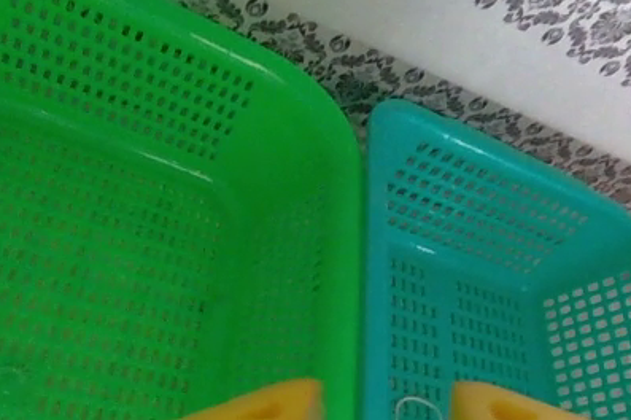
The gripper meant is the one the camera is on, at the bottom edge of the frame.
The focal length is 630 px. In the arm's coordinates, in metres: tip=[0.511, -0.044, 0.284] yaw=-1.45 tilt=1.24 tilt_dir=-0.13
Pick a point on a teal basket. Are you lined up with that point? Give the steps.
Teal basket: pixel (512, 280)
Where the gripper would land, going straight down: below the image
Offset right in the image ≈ 0.295 m
Offset up in the image ≈ 0.243 m
Image right, in the arm's axes = (cos(yaw), sin(yaw)) = (cos(-1.45), sin(-1.45)) = (0.121, -0.993)
Image up, in the arm's axes = (-sin(yaw), cos(yaw)) = (0.993, 0.121)
Move = offset right × image right + offset up × image up = 0.295 × (0.121, -0.993) + 0.243 × (0.993, 0.121) = (0.277, -0.264) m
Target = tip + move = (0.511, -0.044) + (0.277, -0.264) = (0.788, -0.308) m
Distance to move = √(0.277² + (-0.264)²) = 0.383 m
Lined up (within 0.02 m)? 0.383 ≥ 0.02, so no
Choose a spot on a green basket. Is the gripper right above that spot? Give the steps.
Green basket: pixel (124, 202)
Where the gripper would land, going straight down: below the image
Offset right in the image ≈ -0.013 m
Offset up in the image ≈ 0.195 m
Image right, in the arm's axes = (cos(yaw), sin(yaw)) = (cos(-1.45), sin(-1.45)) = (0.121, -0.993)
Image up, in the arm's axes = (-sin(yaw), cos(yaw)) = (0.993, 0.121)
Move = offset right × image right + offset up × image up = -0.013 × (0.121, -0.993) + 0.195 × (0.993, 0.121) = (0.192, 0.037) m
Target = tip + move = (0.511, -0.044) + (0.192, 0.037) = (0.703, -0.007) m
Distance to move = √(0.192² + 0.037²) = 0.196 m
Lined up (within 0.02 m)? 0.196 ≥ 0.02, so no
